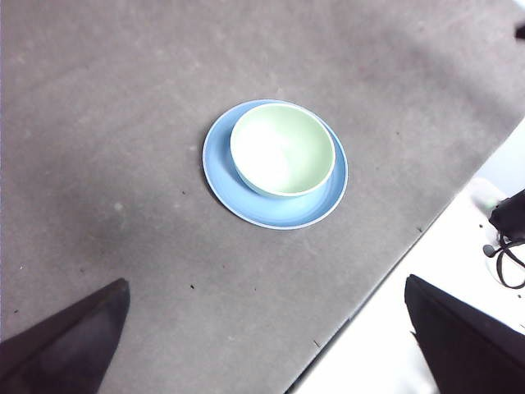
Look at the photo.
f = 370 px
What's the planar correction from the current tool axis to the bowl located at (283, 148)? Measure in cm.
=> 2.0 centimeters to the right; 5.0 centimeters down
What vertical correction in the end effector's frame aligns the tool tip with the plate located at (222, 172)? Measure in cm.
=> 7.4 centimeters down
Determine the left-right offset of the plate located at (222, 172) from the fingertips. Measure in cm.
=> 6.3 centimeters to the left
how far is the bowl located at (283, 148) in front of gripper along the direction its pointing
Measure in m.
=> 0.420 meters
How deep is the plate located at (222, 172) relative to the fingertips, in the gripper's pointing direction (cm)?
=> 37.9 centimeters
